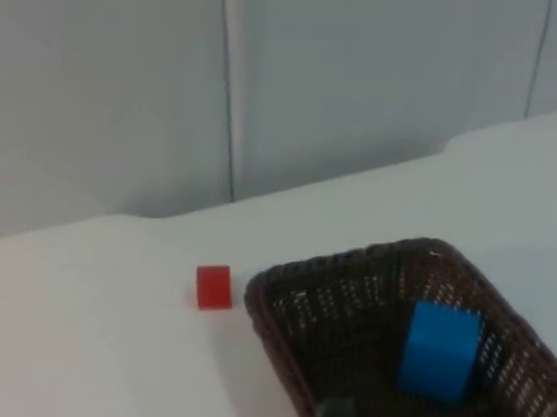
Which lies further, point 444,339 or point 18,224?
point 18,224

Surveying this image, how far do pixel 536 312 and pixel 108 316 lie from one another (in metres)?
0.375

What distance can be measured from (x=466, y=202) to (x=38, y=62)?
448 mm

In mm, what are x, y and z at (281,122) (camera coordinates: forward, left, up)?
(830, -3, 92)

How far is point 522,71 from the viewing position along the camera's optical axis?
0.941 meters

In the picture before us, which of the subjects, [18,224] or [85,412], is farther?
[18,224]

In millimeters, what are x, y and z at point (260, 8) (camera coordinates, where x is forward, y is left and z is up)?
(744, 16, 189)

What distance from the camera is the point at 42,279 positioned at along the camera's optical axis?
714mm

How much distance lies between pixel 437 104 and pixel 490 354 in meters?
0.400

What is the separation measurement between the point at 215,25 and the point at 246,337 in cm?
29.2

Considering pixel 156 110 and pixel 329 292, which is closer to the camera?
pixel 329 292

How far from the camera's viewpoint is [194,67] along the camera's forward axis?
29.59 inches

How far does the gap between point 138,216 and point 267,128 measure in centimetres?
16.3

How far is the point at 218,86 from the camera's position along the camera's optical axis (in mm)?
775

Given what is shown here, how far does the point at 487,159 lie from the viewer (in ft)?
2.969

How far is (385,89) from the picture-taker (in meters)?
0.865

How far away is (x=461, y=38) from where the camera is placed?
0.869m

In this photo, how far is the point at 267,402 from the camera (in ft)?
1.945

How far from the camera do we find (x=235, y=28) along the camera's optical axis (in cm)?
74.5

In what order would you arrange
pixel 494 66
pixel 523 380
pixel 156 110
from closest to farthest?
pixel 523 380 < pixel 156 110 < pixel 494 66

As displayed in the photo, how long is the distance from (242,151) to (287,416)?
33.3 centimetres

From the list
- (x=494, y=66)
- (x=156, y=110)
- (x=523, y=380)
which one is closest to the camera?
(x=523, y=380)

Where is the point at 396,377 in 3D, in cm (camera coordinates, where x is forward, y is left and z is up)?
(60.2, -9.2, -13.2)
